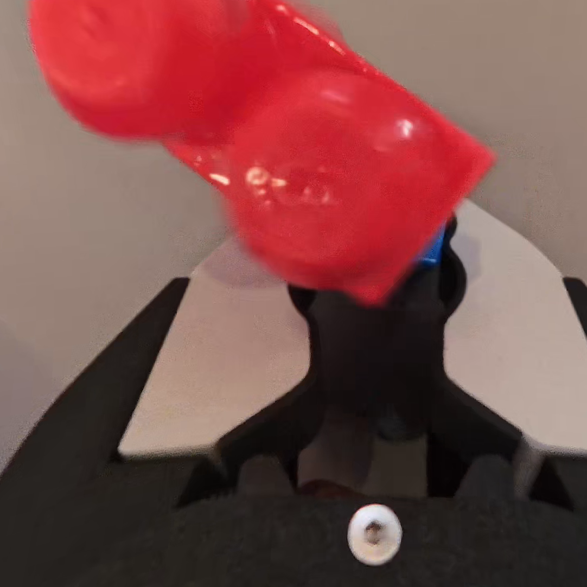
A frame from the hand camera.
Please tell me the depth of the spot at (267, 218) as seen from the camera. (in mm) 60 millimetres
What's the distance to the spot at (515, 137) from the camera position (mm)? 134 millimetres
How far do you reckon the spot at (515, 137) is from the spot at (218, 318) (mm)? 116 millimetres
Tell me which of the spot at (401, 0) and the spot at (358, 184) is more distant from the lens. the spot at (401, 0)
Which is closest to the camera between the spot at (454, 178) and the spot at (504, 139)? the spot at (454, 178)
Report the point-to-point distance between the spot at (401, 0) and the spot at (267, 218). (in mm) 138 millimetres
What's the depth to the spot at (218, 318) (mm)? 89 millimetres
